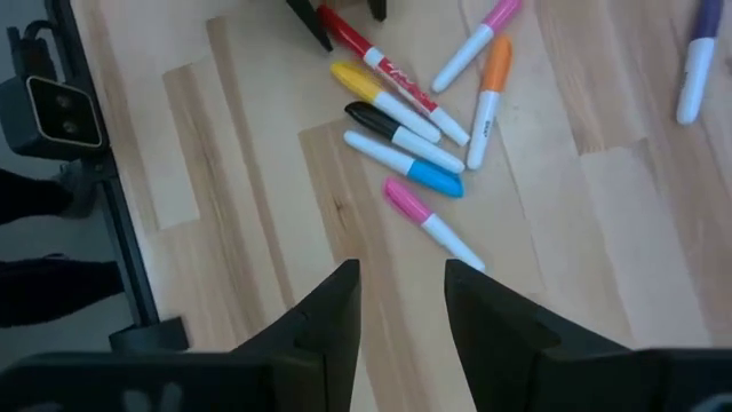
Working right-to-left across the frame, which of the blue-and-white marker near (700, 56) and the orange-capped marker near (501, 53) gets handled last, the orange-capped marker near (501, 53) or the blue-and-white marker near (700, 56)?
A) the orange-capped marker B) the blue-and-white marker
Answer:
A
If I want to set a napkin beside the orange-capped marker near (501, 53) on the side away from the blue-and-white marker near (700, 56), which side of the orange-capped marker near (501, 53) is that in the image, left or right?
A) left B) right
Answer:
A
